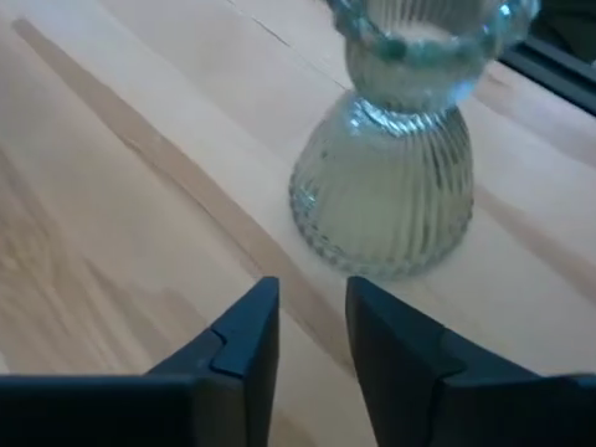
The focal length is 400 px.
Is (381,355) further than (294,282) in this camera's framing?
No

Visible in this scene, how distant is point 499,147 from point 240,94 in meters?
0.121

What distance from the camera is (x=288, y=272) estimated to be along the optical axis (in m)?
0.161

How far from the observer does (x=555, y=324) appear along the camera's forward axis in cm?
14.8

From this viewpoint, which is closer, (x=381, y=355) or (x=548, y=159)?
(x=381, y=355)

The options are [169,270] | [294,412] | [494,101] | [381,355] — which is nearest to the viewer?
[381,355]

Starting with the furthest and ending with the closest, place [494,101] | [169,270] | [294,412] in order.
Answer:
[494,101] → [169,270] → [294,412]

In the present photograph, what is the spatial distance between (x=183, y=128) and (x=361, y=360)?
145 mm

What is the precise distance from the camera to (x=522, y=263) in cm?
15.7

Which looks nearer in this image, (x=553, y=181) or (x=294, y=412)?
(x=294, y=412)

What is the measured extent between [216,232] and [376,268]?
0.222 ft

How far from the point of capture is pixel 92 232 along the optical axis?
173mm

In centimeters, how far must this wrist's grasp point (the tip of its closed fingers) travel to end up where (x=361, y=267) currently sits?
5.4

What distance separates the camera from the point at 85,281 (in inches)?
6.48

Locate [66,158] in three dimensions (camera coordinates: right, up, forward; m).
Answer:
(-0.113, 0.032, 0.190)

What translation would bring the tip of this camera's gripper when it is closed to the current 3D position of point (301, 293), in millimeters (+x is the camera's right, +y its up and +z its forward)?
(-4, -7, 48)

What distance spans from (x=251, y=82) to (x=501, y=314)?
0.151 metres

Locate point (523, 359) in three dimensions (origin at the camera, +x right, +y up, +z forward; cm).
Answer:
(7.9, -4.8, 14.4)

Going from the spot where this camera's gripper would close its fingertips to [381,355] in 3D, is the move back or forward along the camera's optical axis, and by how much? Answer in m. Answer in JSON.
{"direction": "back", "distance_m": 0.029}

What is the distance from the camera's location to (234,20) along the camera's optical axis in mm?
218

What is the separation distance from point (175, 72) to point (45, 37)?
3.48 inches

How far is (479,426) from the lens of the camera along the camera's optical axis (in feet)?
0.161

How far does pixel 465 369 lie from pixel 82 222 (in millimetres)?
169

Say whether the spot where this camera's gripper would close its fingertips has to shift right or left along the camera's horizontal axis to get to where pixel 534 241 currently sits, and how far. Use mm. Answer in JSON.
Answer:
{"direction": "right", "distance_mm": 87}

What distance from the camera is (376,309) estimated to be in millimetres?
84

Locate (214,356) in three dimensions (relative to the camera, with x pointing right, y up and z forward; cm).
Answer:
(-1.3, -2.1, 6.3)

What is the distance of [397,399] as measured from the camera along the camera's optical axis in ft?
0.239
